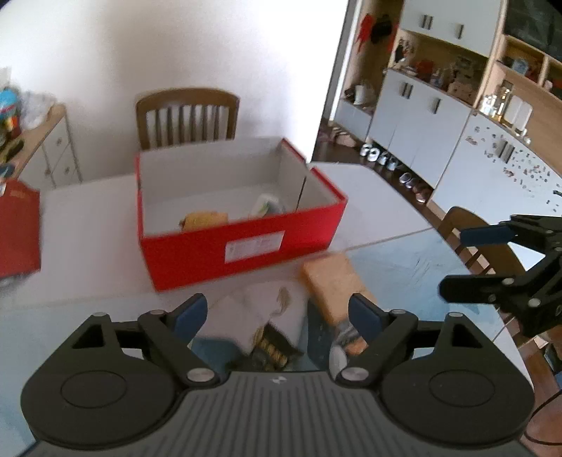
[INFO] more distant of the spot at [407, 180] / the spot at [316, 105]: the spot at [407, 180]
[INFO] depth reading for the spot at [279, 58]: 3 ft
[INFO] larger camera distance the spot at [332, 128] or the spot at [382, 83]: the spot at [332, 128]
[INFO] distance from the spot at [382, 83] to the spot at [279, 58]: 5 ft
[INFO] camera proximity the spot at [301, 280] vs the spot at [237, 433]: the spot at [237, 433]
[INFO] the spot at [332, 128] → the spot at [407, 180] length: 4 ft
